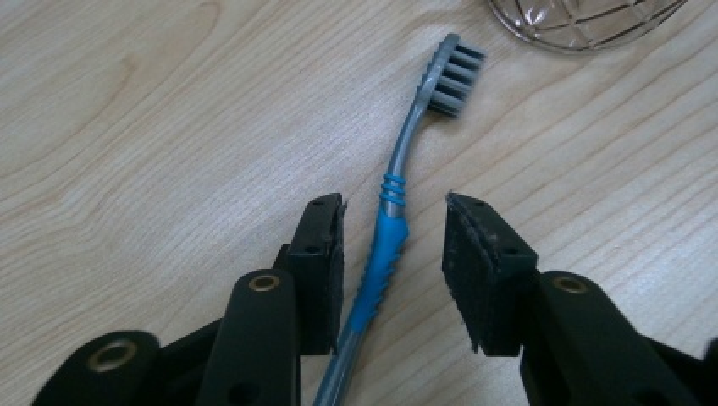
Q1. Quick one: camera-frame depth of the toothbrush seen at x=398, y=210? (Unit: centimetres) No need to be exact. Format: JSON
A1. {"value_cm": 10}

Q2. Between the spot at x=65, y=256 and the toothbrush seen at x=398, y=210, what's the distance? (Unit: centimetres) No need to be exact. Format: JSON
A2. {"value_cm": 13}

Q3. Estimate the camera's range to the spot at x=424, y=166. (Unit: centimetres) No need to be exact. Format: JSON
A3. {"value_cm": 13}

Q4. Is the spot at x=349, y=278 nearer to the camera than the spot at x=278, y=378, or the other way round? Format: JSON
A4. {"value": "spot at x=278, y=378"}

